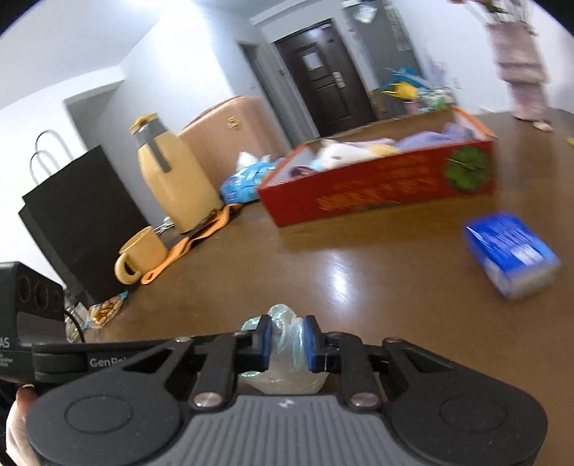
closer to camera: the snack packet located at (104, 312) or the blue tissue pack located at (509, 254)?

blue tissue pack

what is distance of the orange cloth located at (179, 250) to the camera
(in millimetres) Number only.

533

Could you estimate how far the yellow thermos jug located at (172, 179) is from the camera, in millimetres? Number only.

556

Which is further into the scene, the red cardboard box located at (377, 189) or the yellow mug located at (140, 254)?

yellow mug

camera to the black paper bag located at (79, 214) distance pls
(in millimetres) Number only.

449

